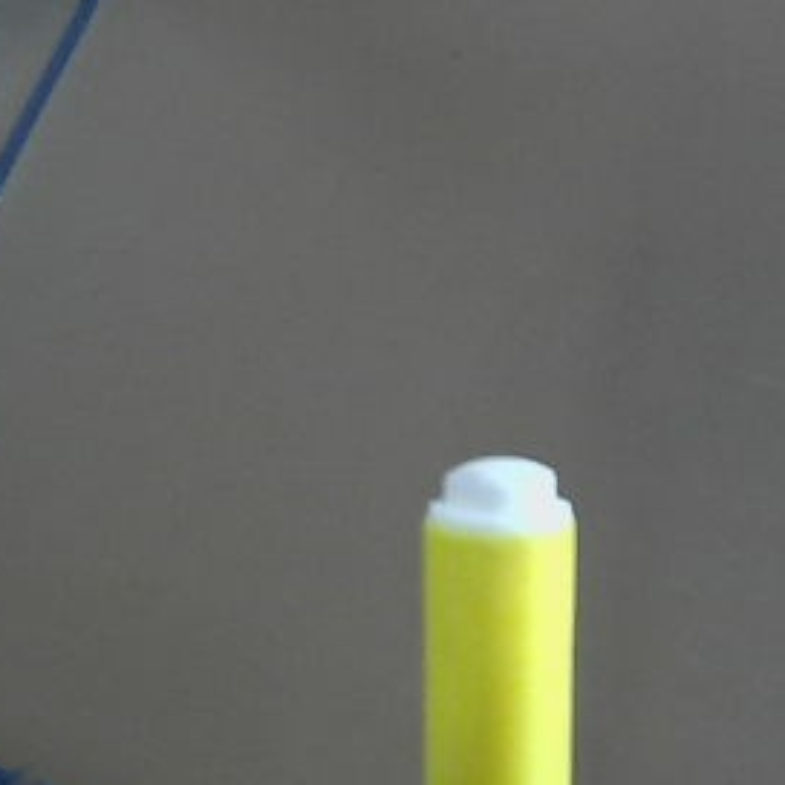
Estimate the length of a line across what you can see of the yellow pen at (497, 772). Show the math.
True size ≈ 1.4 cm
Edges: (428, 772), (569, 772)
Size in the image = 569 − 428 = 141 px
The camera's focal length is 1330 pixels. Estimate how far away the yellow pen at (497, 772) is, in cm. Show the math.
Distance = focal length × true size / size in the image = 1330 × 1.4 / 141 = 13.2 cm
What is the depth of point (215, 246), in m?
0.54
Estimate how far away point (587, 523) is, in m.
0.44
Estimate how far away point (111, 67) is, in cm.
59.7
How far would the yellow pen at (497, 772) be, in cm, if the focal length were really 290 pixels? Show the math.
Distance = focal length × true size / size in the image = 290 × 1.4 / 141 = 2.9 cm
